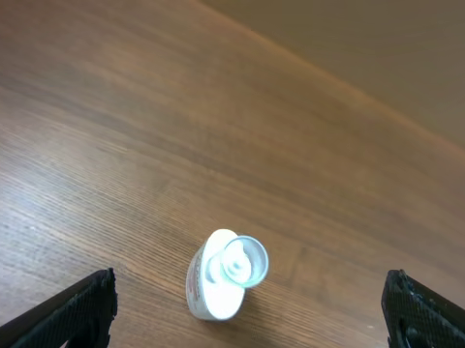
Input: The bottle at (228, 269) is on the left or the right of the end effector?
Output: Left, that's it.
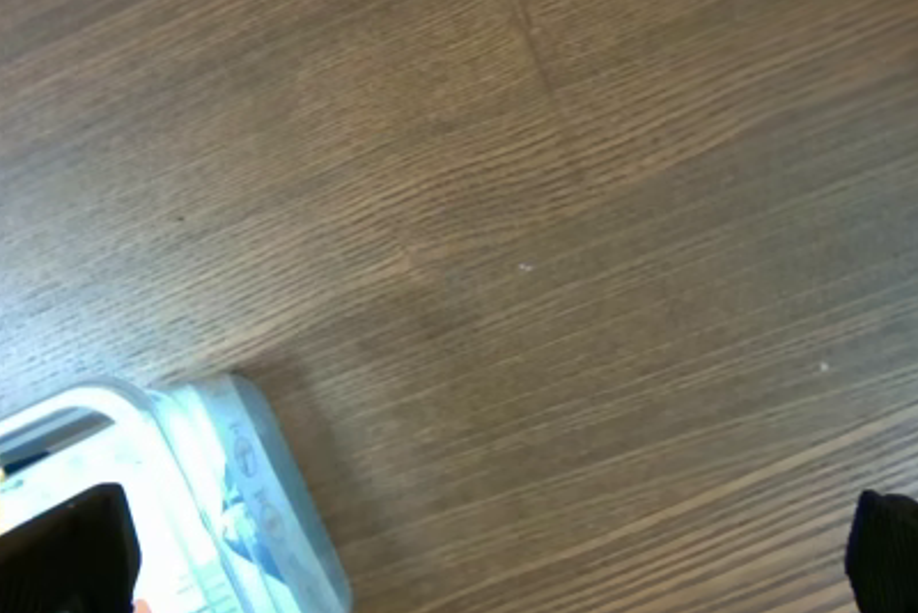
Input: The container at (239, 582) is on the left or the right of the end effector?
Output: Left, that's it.
